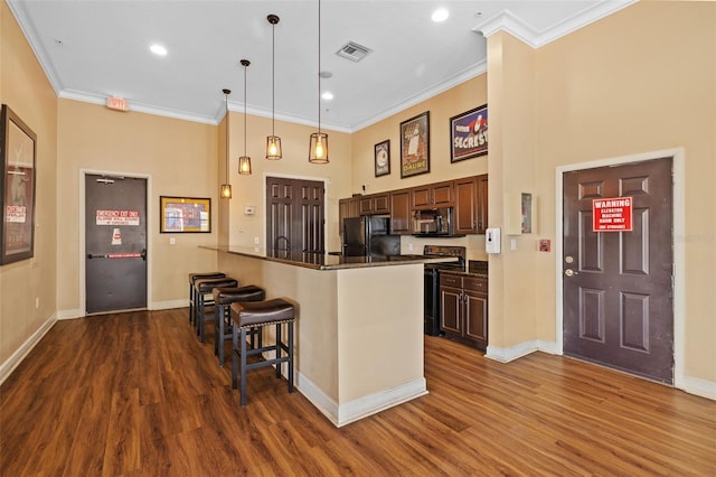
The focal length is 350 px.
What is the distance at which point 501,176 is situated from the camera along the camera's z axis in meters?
3.56

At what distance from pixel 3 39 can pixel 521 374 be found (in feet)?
17.9

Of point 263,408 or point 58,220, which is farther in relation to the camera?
point 58,220

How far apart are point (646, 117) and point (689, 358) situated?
2.05 metres

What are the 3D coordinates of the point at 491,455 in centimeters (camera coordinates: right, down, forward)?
(78, 127, 206)

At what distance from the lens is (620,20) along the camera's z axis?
3217 millimetres

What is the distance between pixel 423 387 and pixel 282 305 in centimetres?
131

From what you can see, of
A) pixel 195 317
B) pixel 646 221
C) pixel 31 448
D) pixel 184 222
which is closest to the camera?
pixel 31 448

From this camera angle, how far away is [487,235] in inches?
144

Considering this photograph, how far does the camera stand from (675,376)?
115 inches

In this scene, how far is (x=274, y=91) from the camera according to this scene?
5211mm

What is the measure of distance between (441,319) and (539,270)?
1.27 m

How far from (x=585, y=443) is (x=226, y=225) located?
5.29m

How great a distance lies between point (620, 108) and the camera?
322cm

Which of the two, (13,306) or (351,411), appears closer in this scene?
(351,411)

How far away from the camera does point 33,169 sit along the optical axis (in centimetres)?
384

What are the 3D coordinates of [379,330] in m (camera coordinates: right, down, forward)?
(0.16, 0.68, 2.61)

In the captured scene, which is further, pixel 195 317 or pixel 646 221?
pixel 195 317

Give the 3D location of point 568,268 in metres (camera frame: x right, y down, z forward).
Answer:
(2.18, 0.31, 3.64)

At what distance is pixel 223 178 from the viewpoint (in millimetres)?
5941

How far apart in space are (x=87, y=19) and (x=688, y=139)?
5.57m

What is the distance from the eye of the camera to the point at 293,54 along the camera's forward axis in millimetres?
4172

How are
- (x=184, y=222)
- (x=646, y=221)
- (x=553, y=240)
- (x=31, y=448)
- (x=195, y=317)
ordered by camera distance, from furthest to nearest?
(x=184, y=222), (x=195, y=317), (x=553, y=240), (x=646, y=221), (x=31, y=448)
